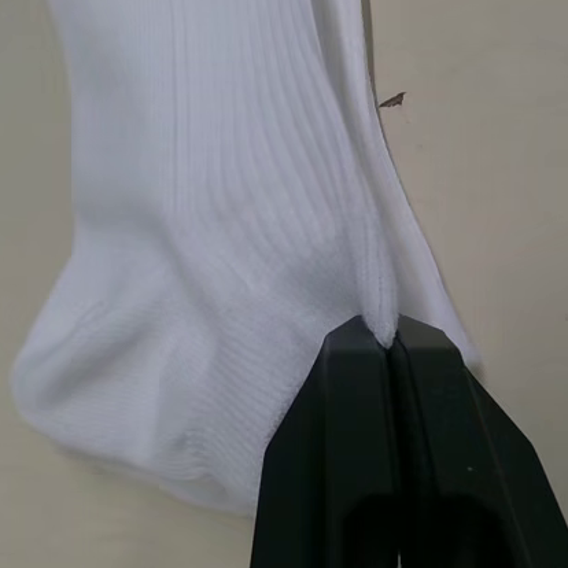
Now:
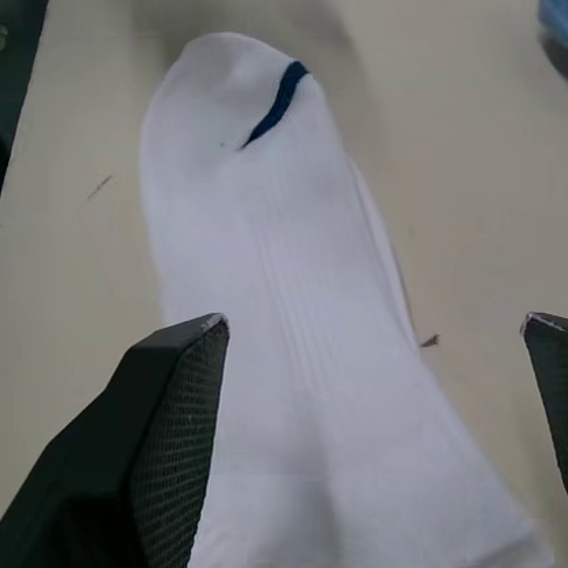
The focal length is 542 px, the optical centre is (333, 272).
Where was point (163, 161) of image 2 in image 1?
out of view
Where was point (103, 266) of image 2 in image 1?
out of view
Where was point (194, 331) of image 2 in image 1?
on the gripper
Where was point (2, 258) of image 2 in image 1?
out of view
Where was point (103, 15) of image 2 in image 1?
out of view
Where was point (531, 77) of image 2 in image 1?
out of view
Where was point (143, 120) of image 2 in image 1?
out of view
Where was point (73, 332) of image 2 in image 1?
out of view
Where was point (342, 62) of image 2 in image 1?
out of view
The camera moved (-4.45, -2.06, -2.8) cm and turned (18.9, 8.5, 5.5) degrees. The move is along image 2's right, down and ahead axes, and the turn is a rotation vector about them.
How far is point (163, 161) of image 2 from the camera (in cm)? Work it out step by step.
In image 1: out of view, so can't triangulate
Depth ~ 22.8 cm
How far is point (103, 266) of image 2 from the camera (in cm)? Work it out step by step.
In image 1: out of view, so can't triangulate
Depth ~ 20.1 cm
